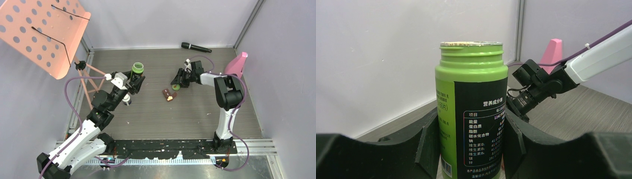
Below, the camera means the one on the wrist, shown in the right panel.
Prompt: What's the z-distance of the bottle at pixel (472, 111) from the camera? Roughly is fine. Reply in plain English.
Response: Around 10 cm.

Prompt: Which is closer to where the photo was taken from, the surface at (473, 90) or the surface at (423, 108)? Reply in plain English.
Response: It looks like the surface at (473, 90) is nearer.

Prompt: What's the z-distance of the surface at (577, 113) from the camera? Roughly is fine. Reply in plain English.
Response: Close to 59 cm.

Prompt: Say whether the surface at (343, 68) is located less than 30 cm from the camera that shot this. Return a boolean.
Response: False

Prompt: Estimate depth: the surface at (325, 78). Roughly is fine. Reply in plain English.
Response: 48 cm.

Prompt: More than 30 cm between the camera and the surface at (432, 68)? Return a boolean.
Response: True

Prompt: what is distance of the surface at (324, 61) to the camera
Roughly is fine. Reply in plain English.
Response: The camera is 46 cm from the surface at (324, 61).

